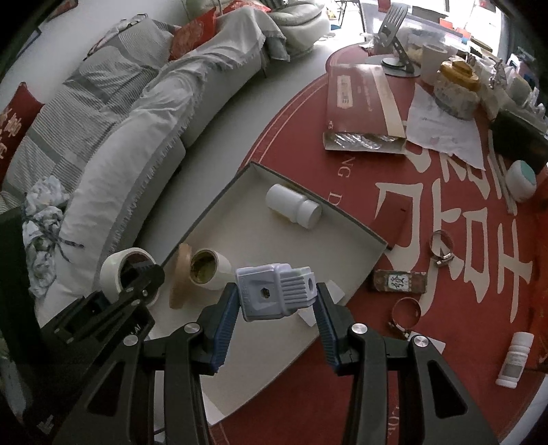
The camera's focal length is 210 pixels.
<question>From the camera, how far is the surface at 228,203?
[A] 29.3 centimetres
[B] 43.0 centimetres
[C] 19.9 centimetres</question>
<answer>A</answer>
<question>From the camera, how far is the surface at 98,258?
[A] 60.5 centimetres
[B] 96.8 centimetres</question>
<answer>A</answer>
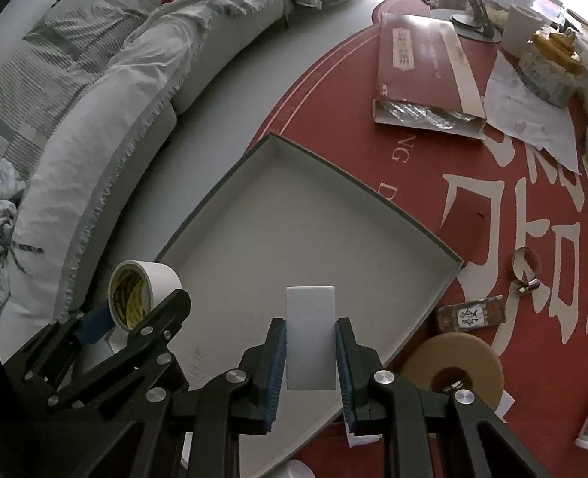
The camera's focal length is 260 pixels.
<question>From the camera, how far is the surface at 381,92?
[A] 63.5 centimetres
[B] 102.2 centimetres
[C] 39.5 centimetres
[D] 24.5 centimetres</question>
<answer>D</answer>
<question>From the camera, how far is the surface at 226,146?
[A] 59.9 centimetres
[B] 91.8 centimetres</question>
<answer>B</answer>
